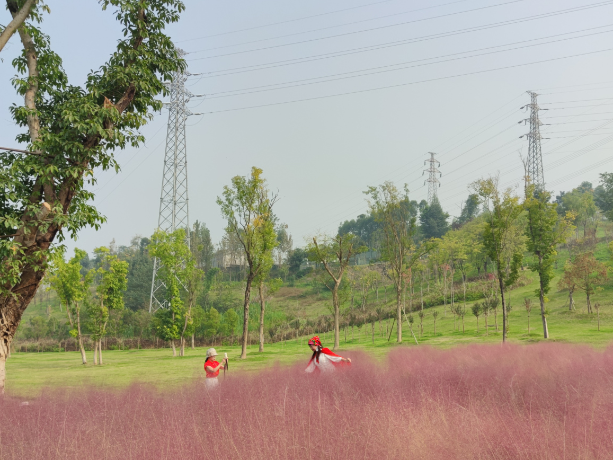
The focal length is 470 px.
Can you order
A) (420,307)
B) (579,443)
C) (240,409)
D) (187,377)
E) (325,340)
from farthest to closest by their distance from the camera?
(420,307) > (325,340) > (187,377) > (240,409) > (579,443)

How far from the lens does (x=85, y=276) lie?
33.2 metres

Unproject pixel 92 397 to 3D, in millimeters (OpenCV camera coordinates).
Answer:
(-4222, 3307, 9367)

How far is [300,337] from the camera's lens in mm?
45616

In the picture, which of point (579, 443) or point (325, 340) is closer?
point (579, 443)

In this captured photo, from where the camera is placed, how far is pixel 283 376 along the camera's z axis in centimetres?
1136

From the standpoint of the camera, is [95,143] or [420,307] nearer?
[95,143]

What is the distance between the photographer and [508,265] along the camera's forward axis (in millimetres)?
31511

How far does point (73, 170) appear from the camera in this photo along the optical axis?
33.4 feet

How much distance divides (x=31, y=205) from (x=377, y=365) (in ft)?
31.8

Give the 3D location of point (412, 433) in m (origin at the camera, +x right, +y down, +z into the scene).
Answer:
(1.00, 1.92, 4.49)

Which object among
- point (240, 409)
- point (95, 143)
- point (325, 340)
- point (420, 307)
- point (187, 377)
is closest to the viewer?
point (240, 409)

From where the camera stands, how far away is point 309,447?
419cm

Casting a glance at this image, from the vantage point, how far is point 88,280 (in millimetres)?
32927

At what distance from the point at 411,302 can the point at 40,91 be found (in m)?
38.2

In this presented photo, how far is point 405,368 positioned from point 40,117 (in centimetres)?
1117

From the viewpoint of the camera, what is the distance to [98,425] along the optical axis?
6446 mm

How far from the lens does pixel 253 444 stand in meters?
4.37

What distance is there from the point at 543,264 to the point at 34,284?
2765 cm

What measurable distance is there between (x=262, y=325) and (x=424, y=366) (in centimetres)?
2266

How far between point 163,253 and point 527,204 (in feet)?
82.4

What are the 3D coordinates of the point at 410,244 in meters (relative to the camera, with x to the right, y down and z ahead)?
(7.33, 1.03, 33.23)

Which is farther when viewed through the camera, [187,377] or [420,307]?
[420,307]
